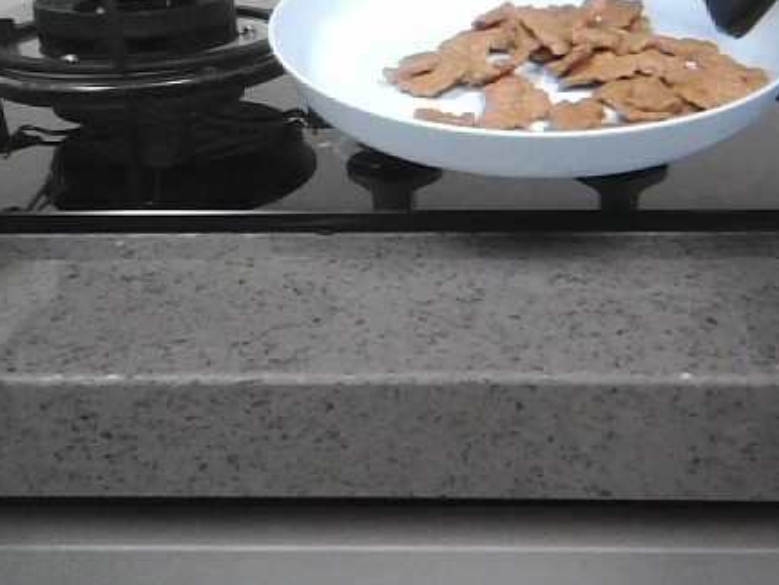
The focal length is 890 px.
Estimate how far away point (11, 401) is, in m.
0.24
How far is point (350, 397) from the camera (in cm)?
23.4
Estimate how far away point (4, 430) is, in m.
0.24
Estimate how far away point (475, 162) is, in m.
0.25
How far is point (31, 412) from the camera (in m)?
0.24
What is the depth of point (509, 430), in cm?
23.8
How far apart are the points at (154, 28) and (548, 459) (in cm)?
35.2
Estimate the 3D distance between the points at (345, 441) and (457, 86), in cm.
12.5
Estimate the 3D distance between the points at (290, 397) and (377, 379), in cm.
2.4
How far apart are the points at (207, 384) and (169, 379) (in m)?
0.01
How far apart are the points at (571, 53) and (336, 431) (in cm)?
14.7
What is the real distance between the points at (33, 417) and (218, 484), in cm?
5.2
